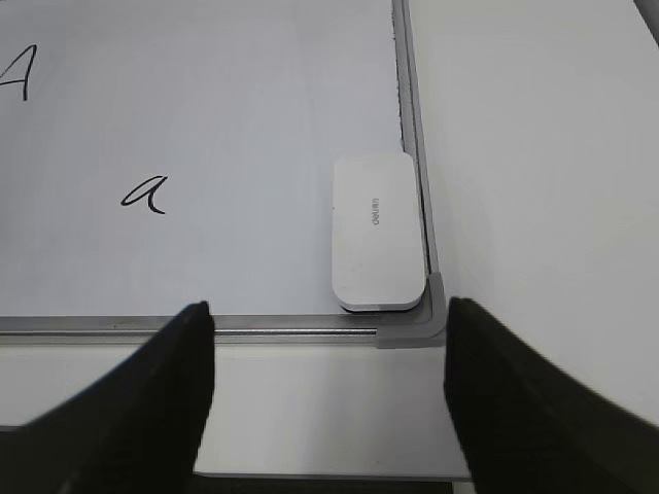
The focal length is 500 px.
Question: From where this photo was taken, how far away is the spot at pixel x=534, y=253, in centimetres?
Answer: 36.2 cm

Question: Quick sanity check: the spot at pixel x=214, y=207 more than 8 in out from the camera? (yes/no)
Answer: yes

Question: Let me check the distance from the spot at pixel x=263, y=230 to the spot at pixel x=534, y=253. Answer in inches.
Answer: 7.9 in

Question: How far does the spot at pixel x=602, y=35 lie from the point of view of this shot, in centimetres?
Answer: 50.2 cm

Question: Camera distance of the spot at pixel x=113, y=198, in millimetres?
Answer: 419 mm

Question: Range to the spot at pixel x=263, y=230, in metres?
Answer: 0.388 m

